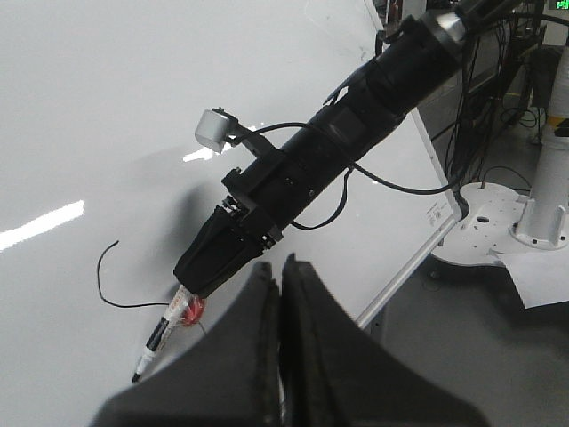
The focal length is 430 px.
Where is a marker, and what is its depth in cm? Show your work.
Position in the image: (179, 304)
Edge pixels: (133, 382), (187, 290)
Apparent span = sqrt((187 - 133)^2 + (382 - 290)^2) = 107 px
Actual span: about 8.9 cm
Depth = focal length * actual span / apparent span = 430 * 8.9 / 107 = 35.8 cm
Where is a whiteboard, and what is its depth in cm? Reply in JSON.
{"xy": [109, 82], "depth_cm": 41.4}
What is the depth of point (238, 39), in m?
0.528
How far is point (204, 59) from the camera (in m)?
0.489
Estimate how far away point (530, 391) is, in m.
1.393
